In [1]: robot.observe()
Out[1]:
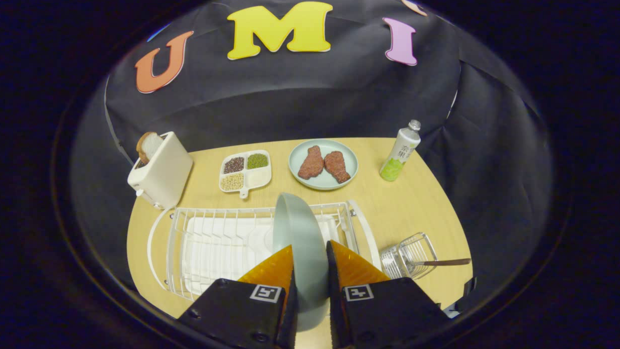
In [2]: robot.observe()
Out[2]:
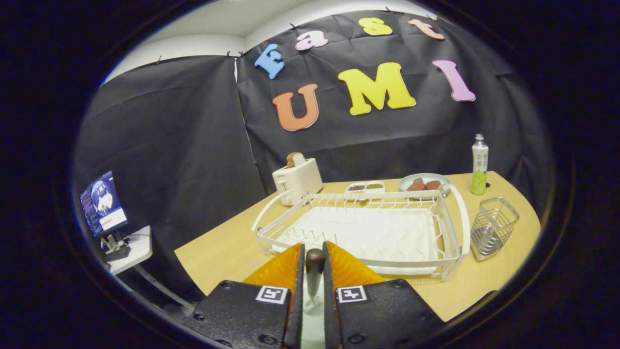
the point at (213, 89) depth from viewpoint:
80 centimeters.
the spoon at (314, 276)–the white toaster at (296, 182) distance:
47 centimeters.
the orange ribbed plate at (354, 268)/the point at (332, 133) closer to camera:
The orange ribbed plate at (354, 268).
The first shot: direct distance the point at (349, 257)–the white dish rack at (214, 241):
32 centimeters.
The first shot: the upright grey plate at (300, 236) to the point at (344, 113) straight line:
63 centimeters.
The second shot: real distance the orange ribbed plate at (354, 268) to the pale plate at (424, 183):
59 centimeters.
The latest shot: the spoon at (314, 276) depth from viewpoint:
11 centimeters.
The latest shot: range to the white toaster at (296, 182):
57 centimeters.
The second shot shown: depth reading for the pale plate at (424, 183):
51 centimeters.
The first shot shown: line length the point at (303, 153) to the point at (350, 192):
22 centimeters.
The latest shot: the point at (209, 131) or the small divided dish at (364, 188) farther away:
The point at (209, 131).
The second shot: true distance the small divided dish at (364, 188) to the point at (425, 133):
45 centimeters.
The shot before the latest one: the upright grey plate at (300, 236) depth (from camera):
11 centimeters.
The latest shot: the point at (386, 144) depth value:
73 centimeters.
